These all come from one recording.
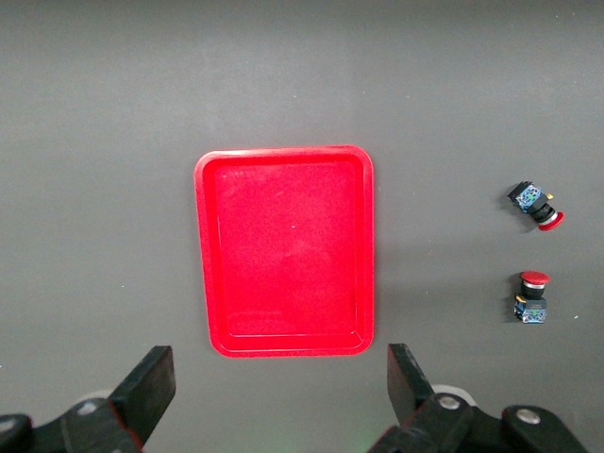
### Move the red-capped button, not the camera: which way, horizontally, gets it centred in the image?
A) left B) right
A

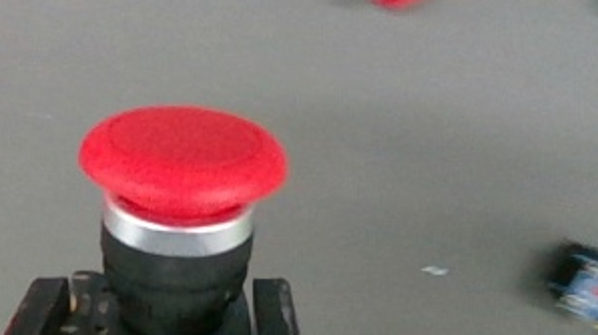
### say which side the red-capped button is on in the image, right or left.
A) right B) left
B

